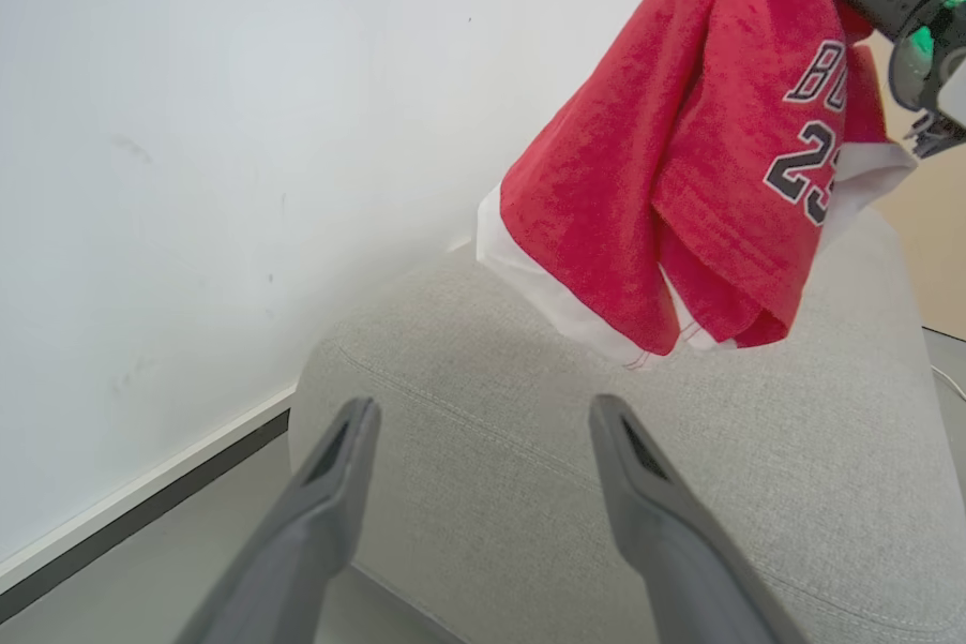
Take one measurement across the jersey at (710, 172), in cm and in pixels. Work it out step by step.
Physical size ≈ 12.3 cm
Endpoints: (588, 78), (815, 253)
Size in pixels = sqrt((815 - 588)^2 + (253 - 78)^2) = 287 px
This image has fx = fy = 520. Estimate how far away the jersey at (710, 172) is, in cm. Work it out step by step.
Depth = focal length * physical size / size in pixels = 520 * 12.3 / 287 = 22.3 cm
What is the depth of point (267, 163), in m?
0.593
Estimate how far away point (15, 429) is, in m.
0.473
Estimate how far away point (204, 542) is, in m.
0.662
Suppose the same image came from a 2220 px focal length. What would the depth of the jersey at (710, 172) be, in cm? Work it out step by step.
Depth = focal length * physical size / size in pixels = 2220 * 12.3 / 287 = 95.1 cm
